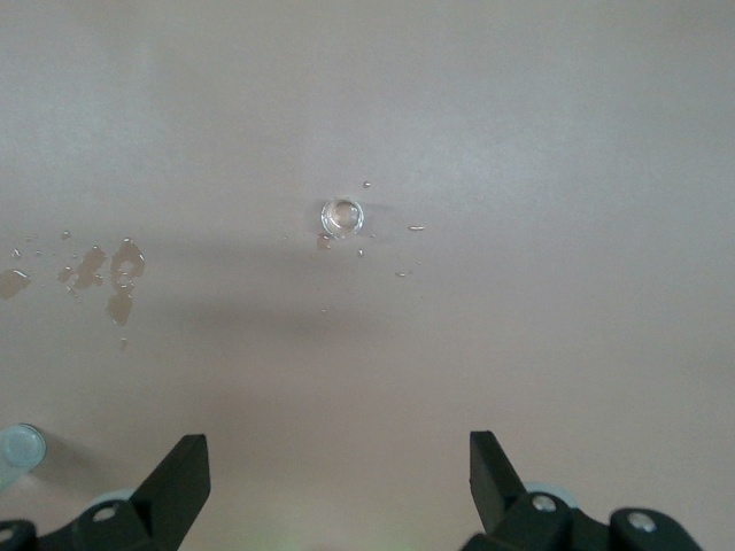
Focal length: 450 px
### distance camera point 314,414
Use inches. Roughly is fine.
26 inches

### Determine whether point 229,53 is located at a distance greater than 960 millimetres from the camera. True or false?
false

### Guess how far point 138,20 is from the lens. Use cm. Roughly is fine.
56 centimetres

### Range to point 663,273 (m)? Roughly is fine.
0.60 metres

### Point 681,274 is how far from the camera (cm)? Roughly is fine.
60 centimetres

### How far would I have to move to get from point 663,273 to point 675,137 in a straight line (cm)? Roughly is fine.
18 centimetres

